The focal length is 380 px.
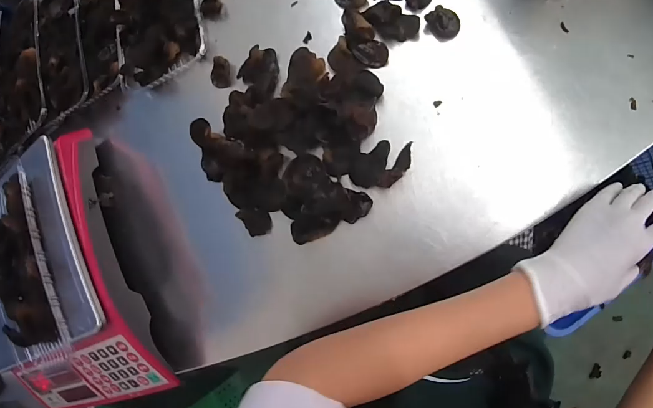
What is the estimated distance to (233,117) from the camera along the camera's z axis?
381mm

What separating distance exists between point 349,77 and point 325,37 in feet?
0.218

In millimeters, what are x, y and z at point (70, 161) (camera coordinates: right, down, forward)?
(-293, -39, 365)

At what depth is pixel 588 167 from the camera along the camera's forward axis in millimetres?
317

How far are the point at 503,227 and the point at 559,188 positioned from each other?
70mm

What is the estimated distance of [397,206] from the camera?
14.11 inches

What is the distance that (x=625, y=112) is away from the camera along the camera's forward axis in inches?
12.06

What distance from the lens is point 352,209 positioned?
13.83 inches

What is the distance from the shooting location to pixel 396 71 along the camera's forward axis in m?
0.363

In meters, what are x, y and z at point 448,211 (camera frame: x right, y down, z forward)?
(0.114, 0.009, 0.347)

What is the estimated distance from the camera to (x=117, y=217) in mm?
427

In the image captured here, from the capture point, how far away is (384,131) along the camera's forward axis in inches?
14.23

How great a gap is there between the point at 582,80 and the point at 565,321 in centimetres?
68.1

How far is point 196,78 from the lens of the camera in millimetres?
409

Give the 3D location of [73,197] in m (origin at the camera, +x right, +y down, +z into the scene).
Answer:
(-0.275, 0.002, 0.353)

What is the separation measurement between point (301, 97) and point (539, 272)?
0.262 meters

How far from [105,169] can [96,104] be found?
0.344 ft
